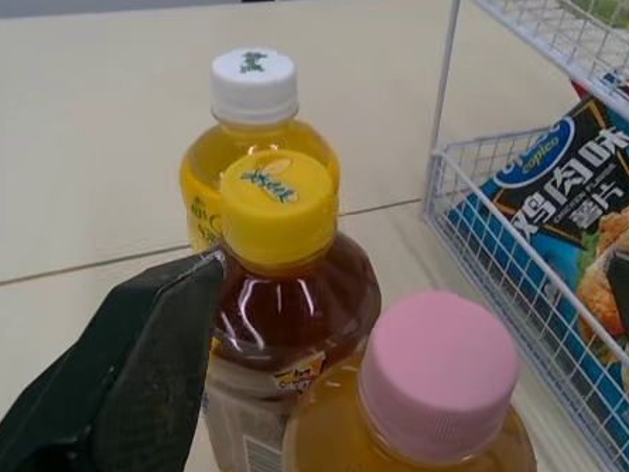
the pink cap real width: 27 millimeters
distance from camera to the pink cap: 98 millimeters
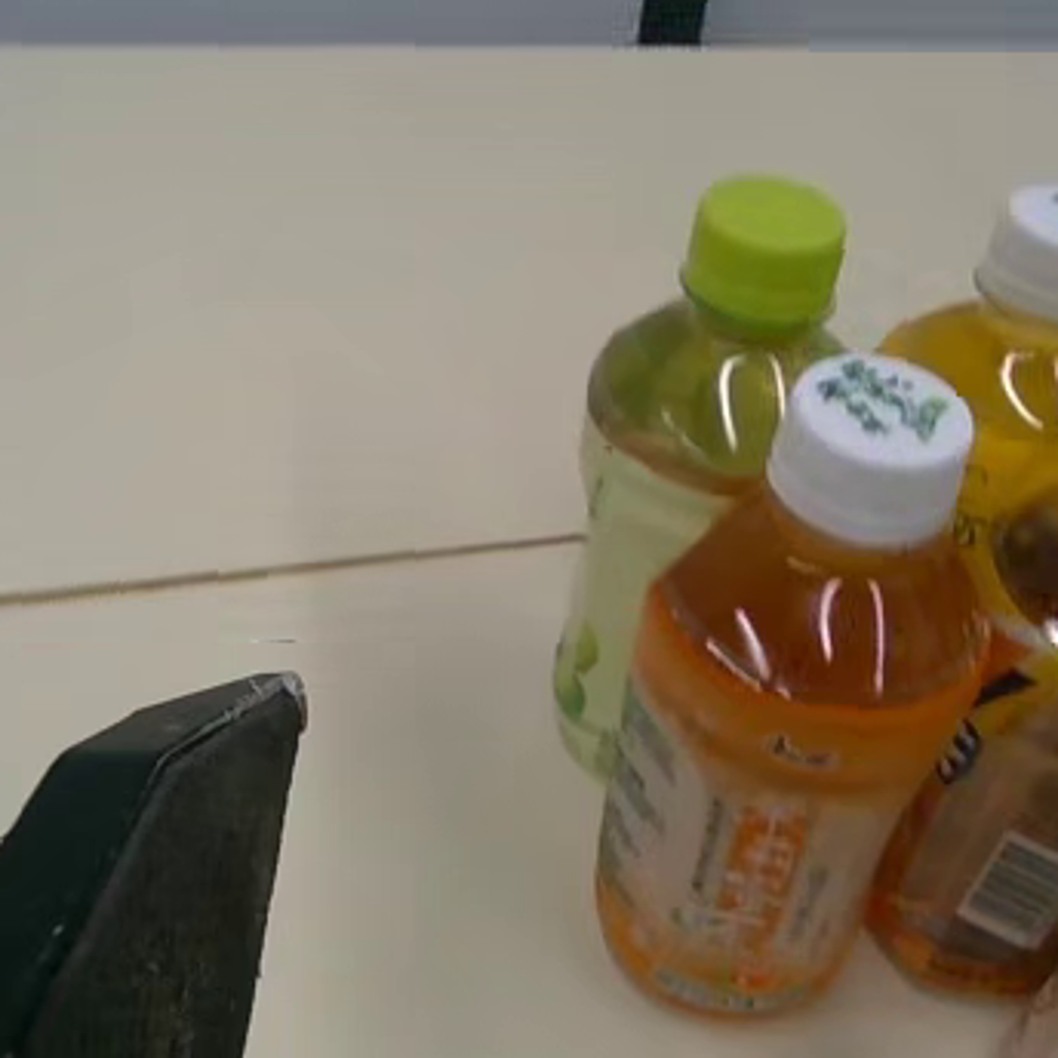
the white-capped orange bottle real width: 57 millimeters
distance from camera to the white-capped orange bottle: 204 millimeters
